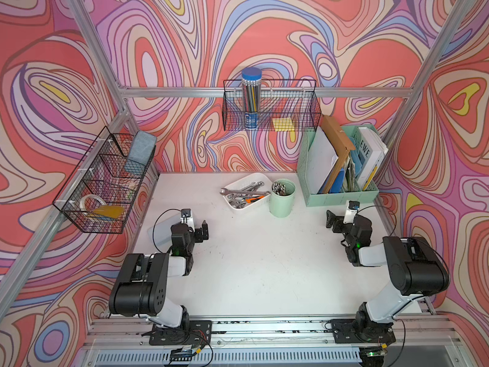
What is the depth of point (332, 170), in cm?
94.4
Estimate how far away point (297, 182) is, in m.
1.185
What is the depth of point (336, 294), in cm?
83.6
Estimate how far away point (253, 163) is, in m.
1.227
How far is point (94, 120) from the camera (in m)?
0.799
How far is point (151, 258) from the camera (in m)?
0.527
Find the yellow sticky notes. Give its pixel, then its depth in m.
(284, 123), 0.922 m
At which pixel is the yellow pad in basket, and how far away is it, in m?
(113, 211), 0.685 m
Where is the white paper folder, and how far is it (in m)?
(322, 157), 0.971 m
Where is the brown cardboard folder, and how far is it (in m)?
(343, 146), 0.846 m
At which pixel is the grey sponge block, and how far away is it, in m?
(142, 147), 0.825 m
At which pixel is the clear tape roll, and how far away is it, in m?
(82, 207), 0.667 m
